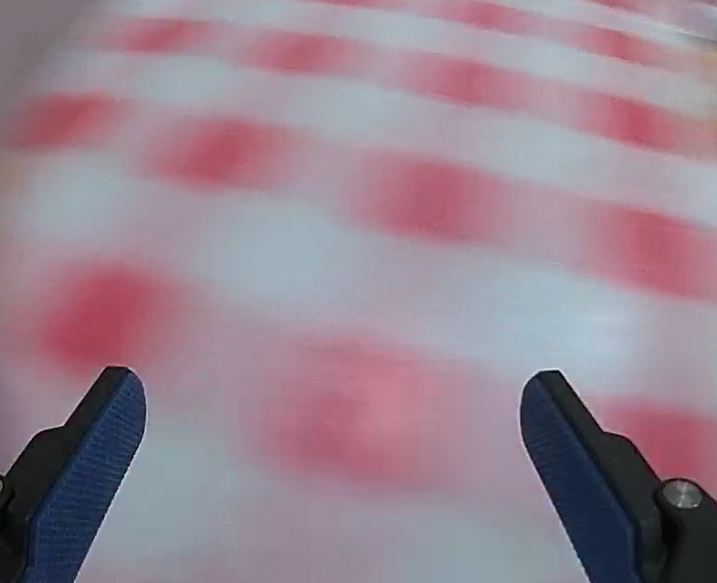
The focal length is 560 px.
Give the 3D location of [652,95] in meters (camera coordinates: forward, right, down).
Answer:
(0.327, 0.202, -0.126)

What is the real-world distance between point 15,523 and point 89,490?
21 mm

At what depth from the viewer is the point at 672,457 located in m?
0.176

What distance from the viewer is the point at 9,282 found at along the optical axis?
0.215 meters

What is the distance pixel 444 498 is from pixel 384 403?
0.040m

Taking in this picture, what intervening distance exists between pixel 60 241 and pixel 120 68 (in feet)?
0.517

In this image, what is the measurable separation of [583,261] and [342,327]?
110 mm

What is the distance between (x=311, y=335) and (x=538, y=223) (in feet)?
0.384

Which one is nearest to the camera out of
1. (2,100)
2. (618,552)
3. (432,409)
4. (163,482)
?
(618,552)

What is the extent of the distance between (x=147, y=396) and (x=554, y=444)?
0.466 ft

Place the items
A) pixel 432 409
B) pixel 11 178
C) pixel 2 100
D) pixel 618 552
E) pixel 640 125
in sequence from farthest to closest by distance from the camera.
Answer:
pixel 2 100 → pixel 640 125 → pixel 11 178 → pixel 432 409 → pixel 618 552

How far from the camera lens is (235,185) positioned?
256 mm

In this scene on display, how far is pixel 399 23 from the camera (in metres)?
0.370

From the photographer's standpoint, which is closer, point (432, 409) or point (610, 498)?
point (610, 498)

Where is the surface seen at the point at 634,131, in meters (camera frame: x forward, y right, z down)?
(0.299, 0.167, -0.091)

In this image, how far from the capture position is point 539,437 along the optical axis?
108 millimetres

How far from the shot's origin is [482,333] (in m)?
0.210

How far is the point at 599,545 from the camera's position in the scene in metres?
0.078

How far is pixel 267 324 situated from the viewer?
0.687ft

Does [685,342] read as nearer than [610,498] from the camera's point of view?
No

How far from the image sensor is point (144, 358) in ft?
0.646

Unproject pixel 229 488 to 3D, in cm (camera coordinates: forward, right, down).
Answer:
(17.0, -4.0, 6.4)

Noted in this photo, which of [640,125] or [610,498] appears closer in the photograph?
[610,498]
